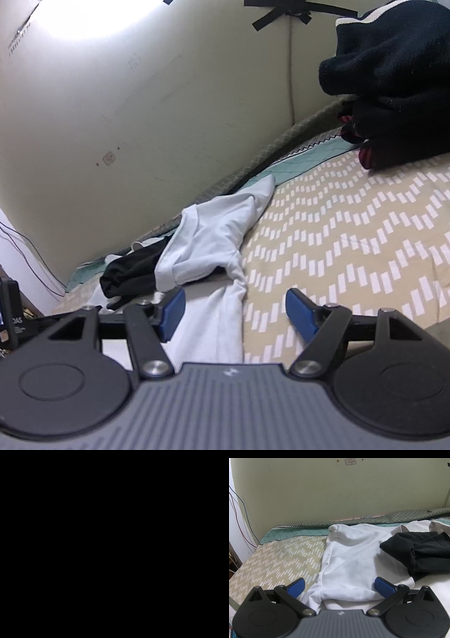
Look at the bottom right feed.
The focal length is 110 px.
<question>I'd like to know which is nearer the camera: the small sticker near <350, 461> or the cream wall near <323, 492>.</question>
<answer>The small sticker.</answer>
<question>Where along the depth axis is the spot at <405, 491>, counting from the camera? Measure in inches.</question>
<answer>Its depth is about 11.9 in.</answer>
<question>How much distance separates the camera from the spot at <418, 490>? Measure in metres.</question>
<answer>The depth is 0.287 m.</answer>
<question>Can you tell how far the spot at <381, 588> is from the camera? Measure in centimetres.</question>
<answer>It's about 11.9 cm away.</answer>
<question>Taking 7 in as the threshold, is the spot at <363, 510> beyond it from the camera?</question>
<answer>Yes</answer>
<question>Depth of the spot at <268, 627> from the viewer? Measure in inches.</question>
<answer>The spot at <268, 627> sits about 1.5 in away.</answer>
